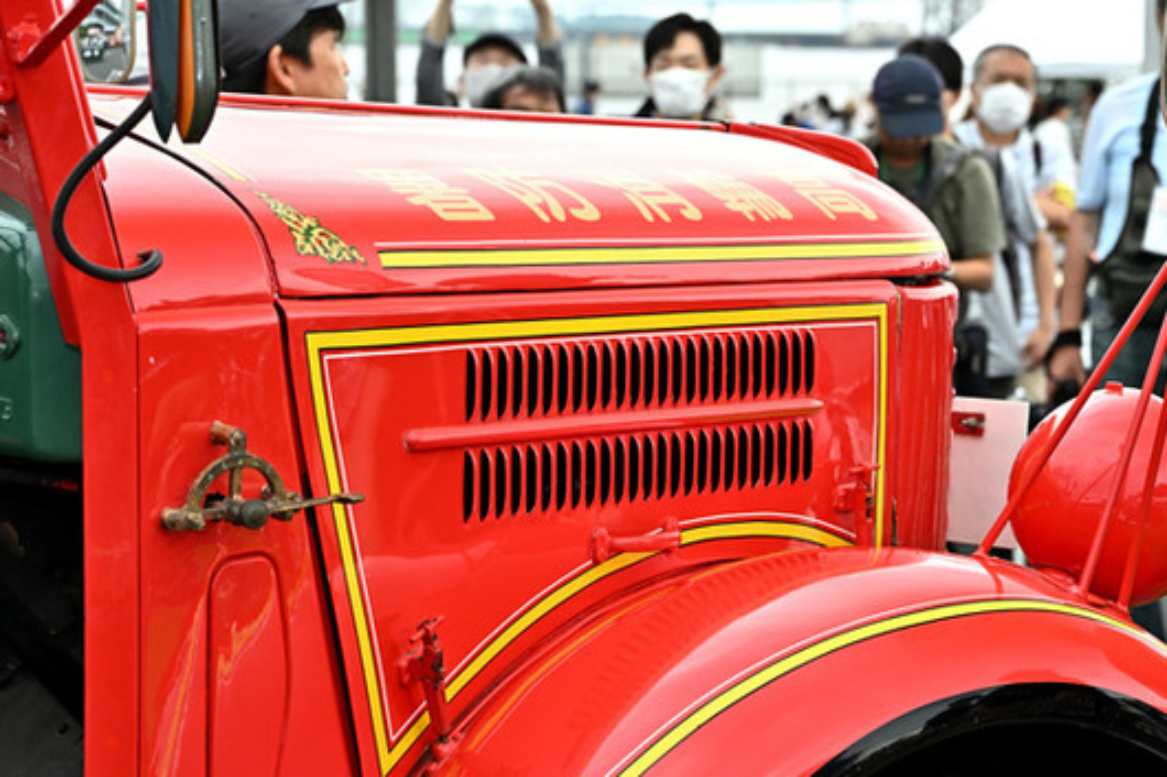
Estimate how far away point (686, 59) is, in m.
5.227
